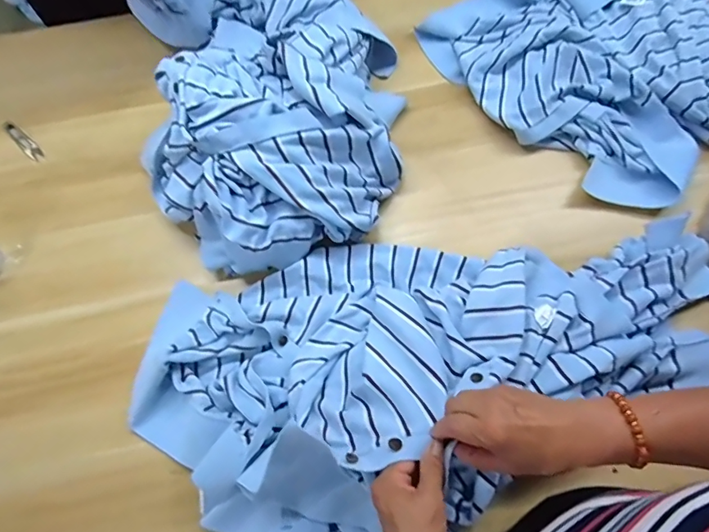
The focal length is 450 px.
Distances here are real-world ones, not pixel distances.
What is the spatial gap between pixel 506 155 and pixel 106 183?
671mm

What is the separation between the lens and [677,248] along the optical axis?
2.032 feet

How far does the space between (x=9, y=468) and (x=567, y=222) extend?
2.892ft

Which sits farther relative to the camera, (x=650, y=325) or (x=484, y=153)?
(x=484, y=153)

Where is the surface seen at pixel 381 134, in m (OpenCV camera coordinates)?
(0.040, -0.193, 0.660)

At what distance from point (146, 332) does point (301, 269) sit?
0.25 meters

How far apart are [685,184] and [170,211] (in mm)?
777

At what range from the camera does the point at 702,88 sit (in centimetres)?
68.7

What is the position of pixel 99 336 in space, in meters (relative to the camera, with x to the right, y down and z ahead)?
(-0.368, 0.102, 0.658)

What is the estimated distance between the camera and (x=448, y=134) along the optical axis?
2.496 ft

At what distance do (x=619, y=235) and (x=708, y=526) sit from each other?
52.8cm

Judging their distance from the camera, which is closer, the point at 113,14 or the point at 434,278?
the point at 434,278

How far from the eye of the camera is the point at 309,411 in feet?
1.81

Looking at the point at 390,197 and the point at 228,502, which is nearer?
the point at 228,502

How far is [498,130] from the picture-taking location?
741mm

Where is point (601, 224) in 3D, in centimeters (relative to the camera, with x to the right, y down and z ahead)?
(39.0, -6.5, 70.7)

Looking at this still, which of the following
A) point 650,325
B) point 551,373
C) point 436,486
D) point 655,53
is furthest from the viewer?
point 655,53

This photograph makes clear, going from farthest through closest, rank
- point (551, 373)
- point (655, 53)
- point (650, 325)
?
point (655, 53) > point (650, 325) > point (551, 373)

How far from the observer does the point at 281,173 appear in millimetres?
595

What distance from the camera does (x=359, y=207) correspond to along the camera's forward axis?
2.153ft

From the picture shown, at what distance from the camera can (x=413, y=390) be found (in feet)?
1.64

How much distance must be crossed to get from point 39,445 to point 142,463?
0.476 ft

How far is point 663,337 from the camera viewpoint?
1.949ft
